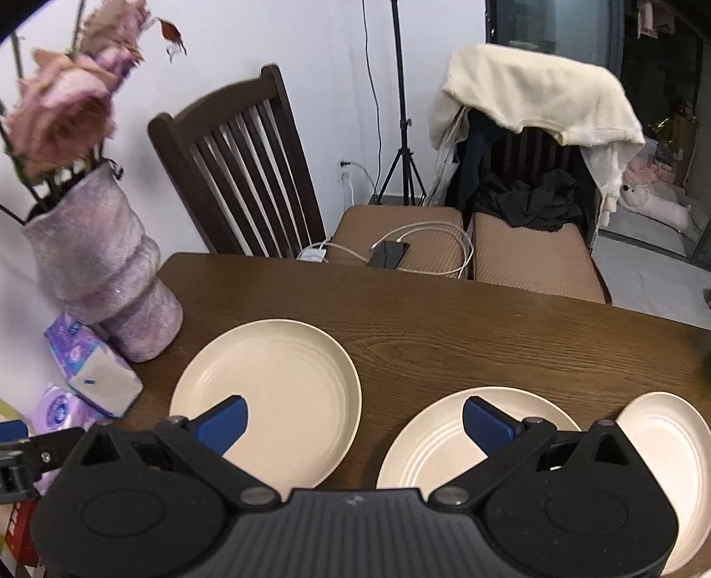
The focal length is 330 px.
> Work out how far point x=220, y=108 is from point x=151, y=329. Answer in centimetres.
47.3
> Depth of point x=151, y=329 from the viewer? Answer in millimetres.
356
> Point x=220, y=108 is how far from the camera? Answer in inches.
20.7
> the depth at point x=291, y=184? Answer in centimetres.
82.4
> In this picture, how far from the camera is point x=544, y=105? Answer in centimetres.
69.1
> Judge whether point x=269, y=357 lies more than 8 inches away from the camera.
Yes
